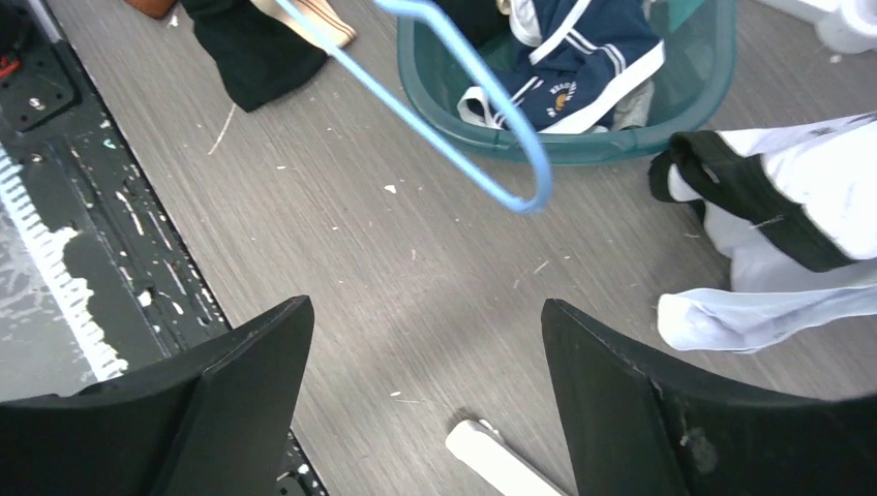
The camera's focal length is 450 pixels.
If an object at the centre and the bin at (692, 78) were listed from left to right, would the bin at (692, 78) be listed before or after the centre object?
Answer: After.
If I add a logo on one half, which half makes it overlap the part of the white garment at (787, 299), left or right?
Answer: Right.
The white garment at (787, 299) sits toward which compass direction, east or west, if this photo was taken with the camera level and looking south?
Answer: West.
